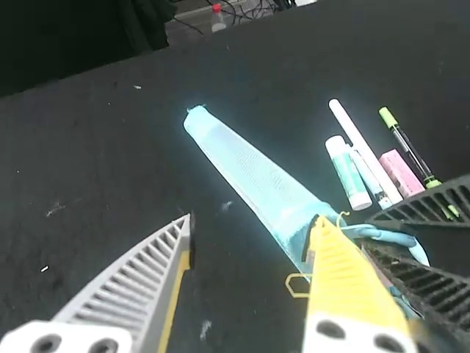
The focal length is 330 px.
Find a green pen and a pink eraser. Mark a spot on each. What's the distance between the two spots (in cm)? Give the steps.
Green pen: pixel (404, 143), depth ~ 32.6 cm
Pink eraser: pixel (400, 173), depth ~ 30.6 cm
Gap across the image ~ 3.2 cm
Depth gap = 32.6 - 30.6 = 2.0 cm
Distance = sqrt(gap across the image**2 + depth gap**2) = sqrt(3.2**2 + 2.0**2) = 3.8 cm
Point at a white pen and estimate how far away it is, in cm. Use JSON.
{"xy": [356, 140], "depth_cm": 33.0}
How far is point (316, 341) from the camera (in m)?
0.075
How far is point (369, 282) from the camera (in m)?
0.097
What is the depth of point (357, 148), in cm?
32.6
